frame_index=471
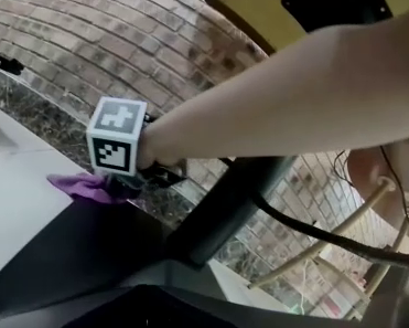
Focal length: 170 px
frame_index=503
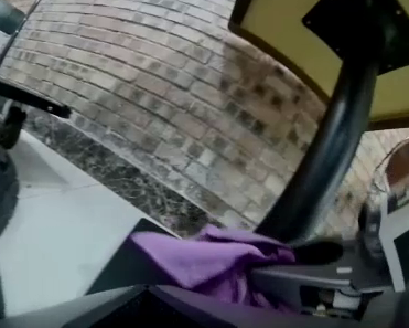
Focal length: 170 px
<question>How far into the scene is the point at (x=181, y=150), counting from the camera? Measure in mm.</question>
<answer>563 mm</answer>
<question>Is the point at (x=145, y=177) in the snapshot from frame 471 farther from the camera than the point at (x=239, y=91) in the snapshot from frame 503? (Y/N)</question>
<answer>N</answer>
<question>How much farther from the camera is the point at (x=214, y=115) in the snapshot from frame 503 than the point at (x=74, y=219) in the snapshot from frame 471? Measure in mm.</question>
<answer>410 mm</answer>
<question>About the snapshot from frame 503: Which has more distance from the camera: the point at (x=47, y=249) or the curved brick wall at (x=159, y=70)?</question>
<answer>the curved brick wall at (x=159, y=70)</answer>
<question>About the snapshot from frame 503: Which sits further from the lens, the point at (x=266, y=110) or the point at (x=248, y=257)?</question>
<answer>the point at (x=266, y=110)</answer>
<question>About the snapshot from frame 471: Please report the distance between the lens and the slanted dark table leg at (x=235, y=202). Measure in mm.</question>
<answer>232 mm</answer>
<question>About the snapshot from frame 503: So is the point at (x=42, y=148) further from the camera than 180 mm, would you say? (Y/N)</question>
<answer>Y</answer>
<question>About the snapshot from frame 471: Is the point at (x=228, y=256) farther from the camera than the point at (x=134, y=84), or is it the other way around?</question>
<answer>the point at (x=228, y=256)</answer>
